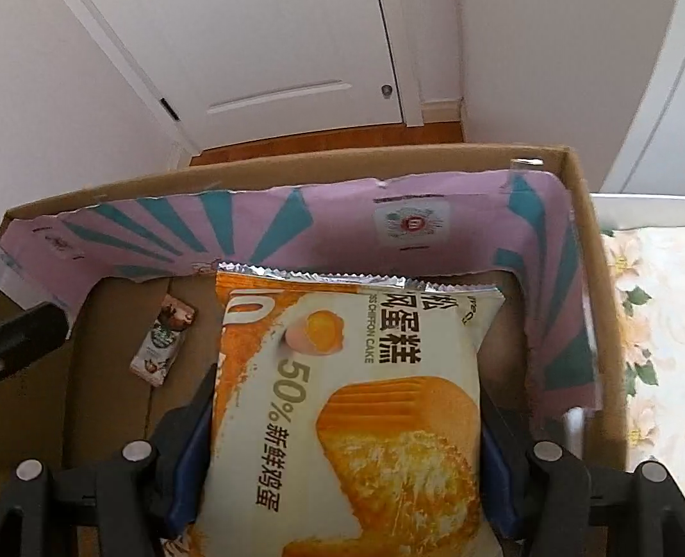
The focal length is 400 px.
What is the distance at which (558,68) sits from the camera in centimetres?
26.0

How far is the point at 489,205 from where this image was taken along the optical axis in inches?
5.64

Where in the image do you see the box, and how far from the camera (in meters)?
(582, 233), 0.105 meters

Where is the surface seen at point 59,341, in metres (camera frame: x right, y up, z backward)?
(-0.109, -0.025, -0.122)

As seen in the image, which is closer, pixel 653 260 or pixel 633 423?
pixel 633 423

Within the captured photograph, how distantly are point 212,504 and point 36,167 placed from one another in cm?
102.1

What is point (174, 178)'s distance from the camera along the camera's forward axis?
151 millimetres

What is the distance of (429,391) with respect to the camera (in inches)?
3.56

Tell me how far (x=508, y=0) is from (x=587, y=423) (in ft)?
1.572

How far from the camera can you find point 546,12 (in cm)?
24.9

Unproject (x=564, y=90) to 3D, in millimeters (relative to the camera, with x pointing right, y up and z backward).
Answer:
(181, 152, -256)

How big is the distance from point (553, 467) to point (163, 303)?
0.776ft

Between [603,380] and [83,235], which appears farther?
[83,235]

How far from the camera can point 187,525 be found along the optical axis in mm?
74

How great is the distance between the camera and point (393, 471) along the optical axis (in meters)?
0.079

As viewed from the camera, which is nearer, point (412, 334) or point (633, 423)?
point (412, 334)

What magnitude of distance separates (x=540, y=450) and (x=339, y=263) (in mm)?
131

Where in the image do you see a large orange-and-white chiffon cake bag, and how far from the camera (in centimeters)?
(357, 438), 8.4 centimeters

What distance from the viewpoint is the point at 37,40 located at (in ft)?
2.065
